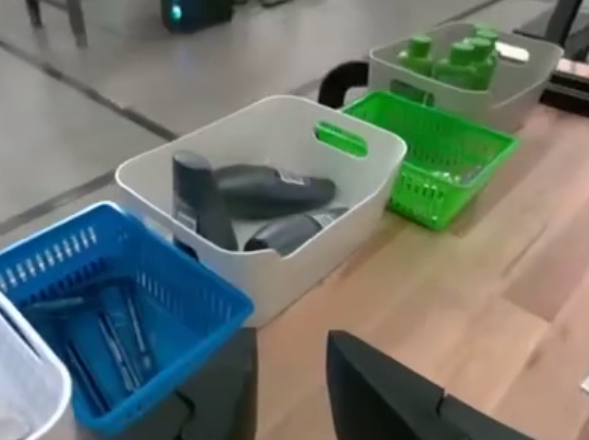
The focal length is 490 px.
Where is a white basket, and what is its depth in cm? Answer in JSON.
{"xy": [265, 133], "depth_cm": 44.5}
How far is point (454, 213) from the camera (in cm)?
42.9
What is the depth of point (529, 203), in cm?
46.4
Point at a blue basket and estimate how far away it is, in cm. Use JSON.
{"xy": [97, 247], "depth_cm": 36.4}
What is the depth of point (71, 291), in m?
0.348
